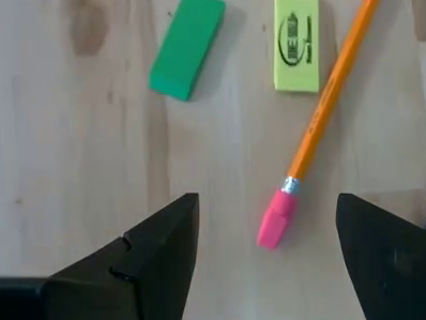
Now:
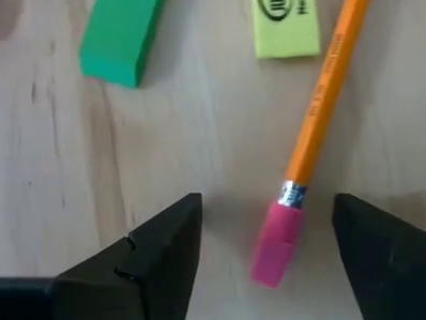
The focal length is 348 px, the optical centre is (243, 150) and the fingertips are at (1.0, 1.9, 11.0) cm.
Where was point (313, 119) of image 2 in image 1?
[310, 135]
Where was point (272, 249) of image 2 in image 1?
[275, 222]
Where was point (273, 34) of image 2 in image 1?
[287, 75]
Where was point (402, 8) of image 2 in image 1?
[376, 65]
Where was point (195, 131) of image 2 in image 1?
[226, 136]
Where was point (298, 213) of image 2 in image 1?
[295, 198]
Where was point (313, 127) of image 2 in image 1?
[309, 141]
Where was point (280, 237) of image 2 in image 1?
[281, 214]
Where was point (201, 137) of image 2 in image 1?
[230, 141]
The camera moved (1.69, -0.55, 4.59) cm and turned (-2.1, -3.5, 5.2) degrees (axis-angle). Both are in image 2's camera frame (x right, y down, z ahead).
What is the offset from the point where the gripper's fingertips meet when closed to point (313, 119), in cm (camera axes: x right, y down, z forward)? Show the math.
In image 1: (310, 135)
Lens distortion: small
With the camera's turn undone = (310, 135) rotated by (2.1, 3.5, -5.2) degrees = (330, 115)
Parallax in x = 330 - 313 = 17 px
Pixels from centre = 330 - 243 = 87 px
Depth = (focal length × move right - pixels from centre × move ahead) / parallax = (348 × 1.69 - 87 × 4.59) / 17 = (588.12 - 399.33) / 17 = 188.79 / 17 = 11.1 cm
Right of the camera = (x - centre x) × depth / focal length = (313 - 243) × 11.1 / 348 = 2.2 cm
Down from the camera = (y - centre y) × depth / focal length = (119 - 150) × 11.1 / 348 = -1.0 cm
Offset = (right, down, depth) - fingertips = (2.2, -1.0, 11.1) - (1.0, 1.9, 11.0) = (1.2, -2.9, 0.1) cm
Between the fingers? no
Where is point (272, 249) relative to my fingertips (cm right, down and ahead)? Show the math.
In image 1: (275, 222)
Lens distortion: small
With the camera's turn undone = (275, 222) rotated by (2.1, 3.5, -5.2) degrees = (302, 205)
Parallax in y = 205 - 249 = -44 px
Pixels from centre = 205 - 150 = 55 px
Depth = (focal length × move down - pixels from centre × move ahead) / parallax = (348 × (-0.55) - 55 × 4.59) / (-44) = (-191.4 - 252.45) / (-44) = -443.85 / (-44) = 10.1 cm
Right of the camera = (x - centre x) × depth / focal length = (272 - 243) × 10.1 / 348 = 0.8 cm
Down from the camera = (y - centre y) × depth / focal length = (249 - 150) × 10.1 / 348 = 2.9 cm
Offset = (right, down, depth) - fingertips = (0.8, 2.9, 10.1) - (1.0, 1.9, 11.0) = (-0.2, 1.0, -0.9) cm
Between the fingers? yes
